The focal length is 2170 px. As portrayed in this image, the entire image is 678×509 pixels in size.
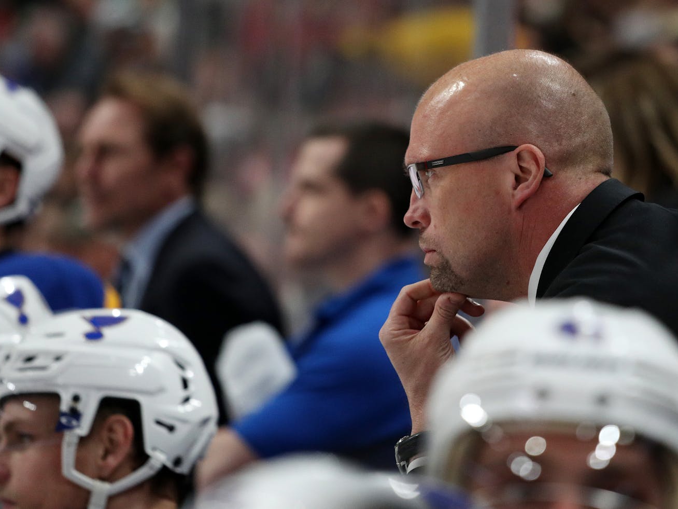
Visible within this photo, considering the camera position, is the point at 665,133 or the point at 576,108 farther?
the point at 665,133

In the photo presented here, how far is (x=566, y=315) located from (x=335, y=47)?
35.3ft

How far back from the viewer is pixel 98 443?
4625 mm

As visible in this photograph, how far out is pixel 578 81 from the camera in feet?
16.4

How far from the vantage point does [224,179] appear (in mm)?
14493

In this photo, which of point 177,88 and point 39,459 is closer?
point 39,459

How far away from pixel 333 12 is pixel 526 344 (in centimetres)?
1089

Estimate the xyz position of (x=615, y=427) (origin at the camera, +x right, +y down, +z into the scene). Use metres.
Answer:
(0.33, 0.21, 2.60)

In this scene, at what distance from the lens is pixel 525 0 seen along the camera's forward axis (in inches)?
461

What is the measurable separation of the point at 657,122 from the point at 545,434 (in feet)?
16.6

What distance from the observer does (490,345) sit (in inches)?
108

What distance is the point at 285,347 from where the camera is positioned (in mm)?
8813

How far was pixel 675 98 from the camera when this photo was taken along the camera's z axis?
777 cm

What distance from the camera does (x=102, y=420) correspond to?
15.3 feet

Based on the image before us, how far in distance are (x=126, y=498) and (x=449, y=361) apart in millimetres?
752

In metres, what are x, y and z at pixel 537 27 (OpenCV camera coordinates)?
(1.04, -1.19, 11.33)

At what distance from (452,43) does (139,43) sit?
18.2 feet

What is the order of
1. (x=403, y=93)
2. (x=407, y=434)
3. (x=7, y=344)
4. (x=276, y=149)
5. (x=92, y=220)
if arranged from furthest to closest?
(x=276, y=149), (x=403, y=93), (x=92, y=220), (x=407, y=434), (x=7, y=344)

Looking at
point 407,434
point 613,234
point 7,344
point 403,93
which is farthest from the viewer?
point 403,93

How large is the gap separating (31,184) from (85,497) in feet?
9.36

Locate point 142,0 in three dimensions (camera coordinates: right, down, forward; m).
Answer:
(-1.49, -1.91, 16.36)

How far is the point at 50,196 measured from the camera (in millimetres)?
13962

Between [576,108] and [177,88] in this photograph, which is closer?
[576,108]
